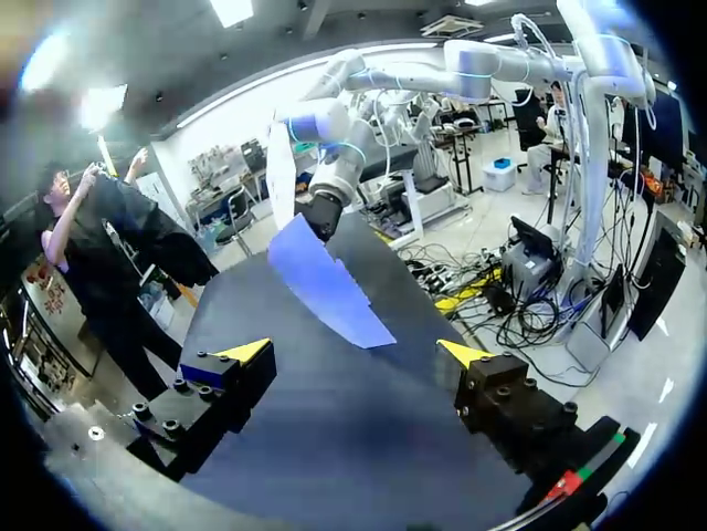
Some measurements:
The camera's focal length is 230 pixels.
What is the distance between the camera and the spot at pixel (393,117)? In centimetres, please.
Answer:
131 centimetres
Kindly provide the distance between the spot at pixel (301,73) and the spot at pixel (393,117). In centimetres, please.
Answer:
391 centimetres
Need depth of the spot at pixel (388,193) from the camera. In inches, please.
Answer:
88 inches
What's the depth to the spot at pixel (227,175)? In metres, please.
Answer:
4.12 metres
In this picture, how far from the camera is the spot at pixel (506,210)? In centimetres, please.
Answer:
184 centimetres
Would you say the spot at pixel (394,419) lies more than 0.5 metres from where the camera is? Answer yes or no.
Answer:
no
